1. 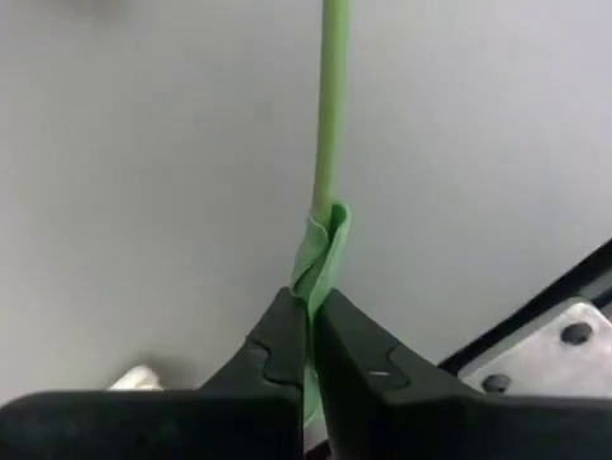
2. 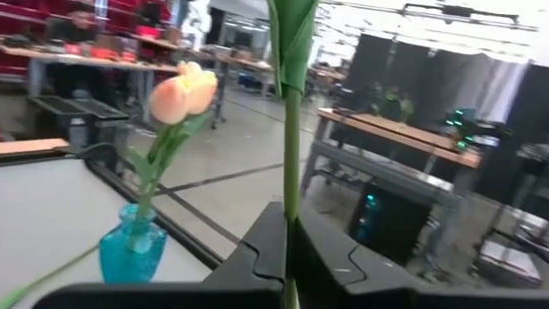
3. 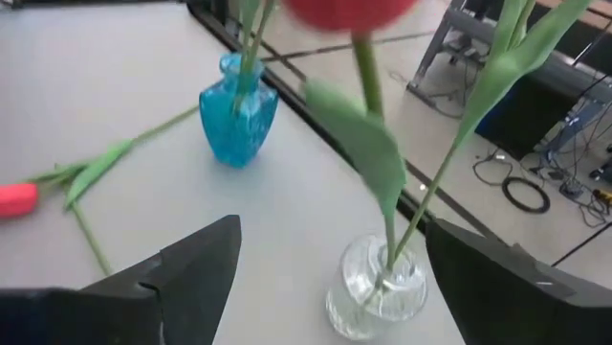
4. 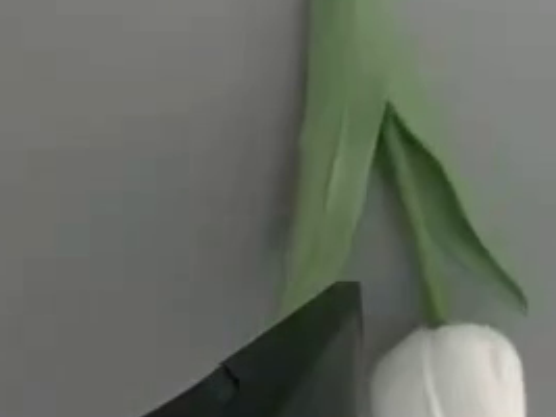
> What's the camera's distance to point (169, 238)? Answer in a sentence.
It's roughly 15.4 cm from the lens.
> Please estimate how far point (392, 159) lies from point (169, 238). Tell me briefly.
Looks like 5.1 cm.
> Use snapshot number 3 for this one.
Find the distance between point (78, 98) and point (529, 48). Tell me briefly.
About 48.5 cm.
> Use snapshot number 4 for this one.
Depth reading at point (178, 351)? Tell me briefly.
Somewhere near 15.8 cm.
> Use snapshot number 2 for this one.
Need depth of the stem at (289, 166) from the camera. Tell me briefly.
Around 9.8 cm.
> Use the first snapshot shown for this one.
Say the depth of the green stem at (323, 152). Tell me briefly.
11.6 cm.
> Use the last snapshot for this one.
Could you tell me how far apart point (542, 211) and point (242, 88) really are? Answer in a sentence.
It comes to 7.5 cm.
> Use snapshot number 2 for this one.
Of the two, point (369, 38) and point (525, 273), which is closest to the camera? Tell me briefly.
Point (525, 273), it seems.
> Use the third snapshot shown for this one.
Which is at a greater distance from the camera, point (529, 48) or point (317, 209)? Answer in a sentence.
Point (317, 209) is the farther one.
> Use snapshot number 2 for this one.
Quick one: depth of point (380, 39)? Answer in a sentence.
The depth is 378.0 cm.
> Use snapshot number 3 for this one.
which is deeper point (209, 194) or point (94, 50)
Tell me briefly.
Point (94, 50), by depth.
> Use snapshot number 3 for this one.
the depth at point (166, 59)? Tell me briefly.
Estimated at 50.7 cm.
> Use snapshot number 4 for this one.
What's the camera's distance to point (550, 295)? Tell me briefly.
Close to 15.6 cm.
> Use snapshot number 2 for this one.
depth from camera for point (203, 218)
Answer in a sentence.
That's 220.7 cm.
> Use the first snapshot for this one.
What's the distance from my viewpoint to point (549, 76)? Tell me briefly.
Somewhere near 11.4 cm.
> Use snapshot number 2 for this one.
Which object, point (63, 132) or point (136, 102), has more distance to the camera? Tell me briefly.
Looks like point (136, 102).
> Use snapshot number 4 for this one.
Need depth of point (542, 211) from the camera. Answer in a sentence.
The depth is 15.3 cm.
